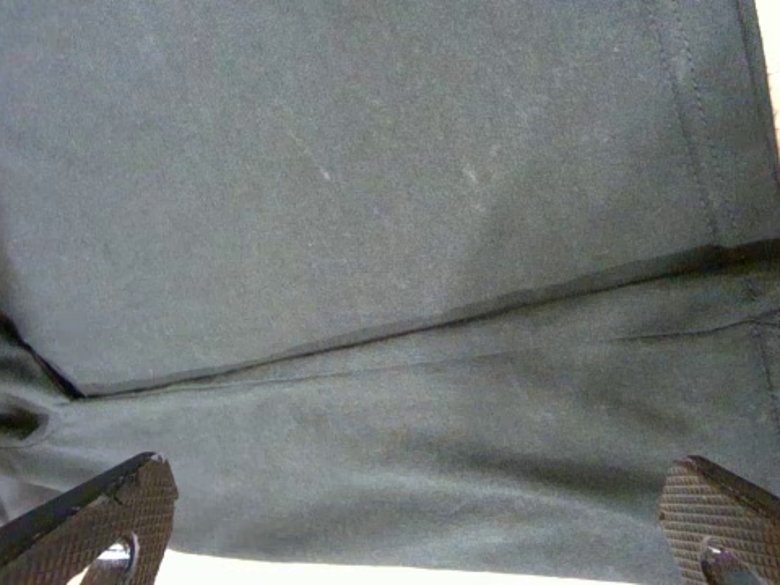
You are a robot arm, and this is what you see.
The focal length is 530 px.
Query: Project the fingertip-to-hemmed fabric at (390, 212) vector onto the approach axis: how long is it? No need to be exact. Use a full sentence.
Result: The gripper's remaining advance to be level with the hemmed fabric at (390, 212) is 12 cm.
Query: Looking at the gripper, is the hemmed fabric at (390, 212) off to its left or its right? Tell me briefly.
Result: The hemmed fabric at (390, 212) lies to the gripper's left.
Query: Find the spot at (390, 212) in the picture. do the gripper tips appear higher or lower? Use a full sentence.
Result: In the picture, the gripper tips appear lower than the spot at (390, 212).
